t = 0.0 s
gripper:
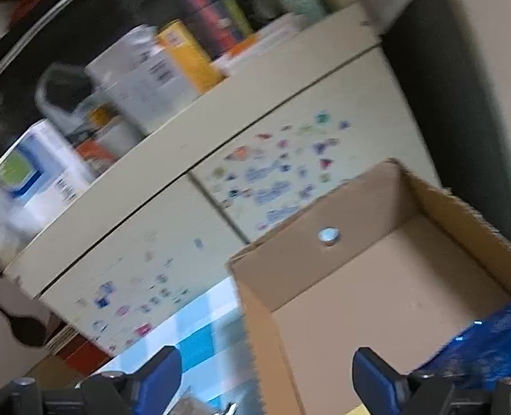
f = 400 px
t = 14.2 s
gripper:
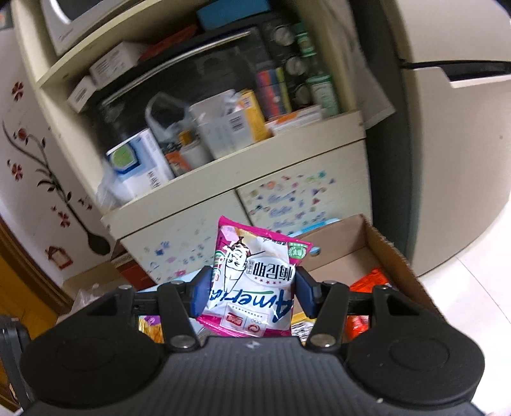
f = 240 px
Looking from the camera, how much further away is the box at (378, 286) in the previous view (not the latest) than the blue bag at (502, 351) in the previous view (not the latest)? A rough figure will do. 163 mm.
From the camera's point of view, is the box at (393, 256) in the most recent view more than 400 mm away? No.
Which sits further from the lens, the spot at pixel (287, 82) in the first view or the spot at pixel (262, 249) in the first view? That's the spot at pixel (287, 82) in the first view.
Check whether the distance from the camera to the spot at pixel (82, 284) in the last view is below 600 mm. No.
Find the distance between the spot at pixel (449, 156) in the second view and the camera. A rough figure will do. About 329 mm from the camera.
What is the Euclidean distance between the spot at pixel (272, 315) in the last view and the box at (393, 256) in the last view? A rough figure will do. 251 mm or so.
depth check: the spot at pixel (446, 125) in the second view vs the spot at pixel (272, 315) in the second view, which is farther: Probably the spot at pixel (446, 125) in the second view.
